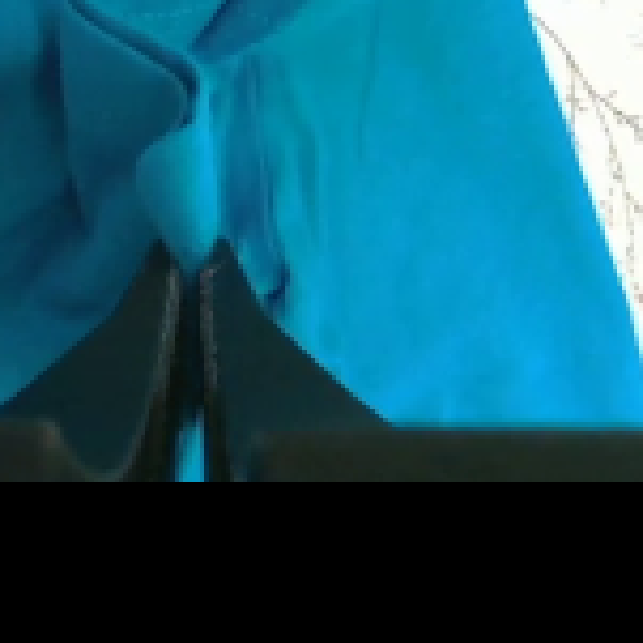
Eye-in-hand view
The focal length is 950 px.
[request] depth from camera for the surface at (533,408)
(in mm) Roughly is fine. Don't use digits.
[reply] Two hundred fifty-one millimetres
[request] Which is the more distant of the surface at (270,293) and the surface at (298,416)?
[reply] The surface at (270,293)
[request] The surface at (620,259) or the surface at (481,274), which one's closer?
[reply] The surface at (481,274)
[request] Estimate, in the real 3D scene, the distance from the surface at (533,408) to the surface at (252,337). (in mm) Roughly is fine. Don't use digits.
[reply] One hundred sixty-four millimetres
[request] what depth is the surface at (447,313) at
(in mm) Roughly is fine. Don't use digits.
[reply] Two hundred twenty-six millimetres
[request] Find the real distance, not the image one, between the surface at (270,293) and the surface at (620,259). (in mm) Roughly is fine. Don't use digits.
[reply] One hundred twelve millimetres
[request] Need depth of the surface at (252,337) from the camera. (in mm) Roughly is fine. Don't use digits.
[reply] One hundred one millimetres
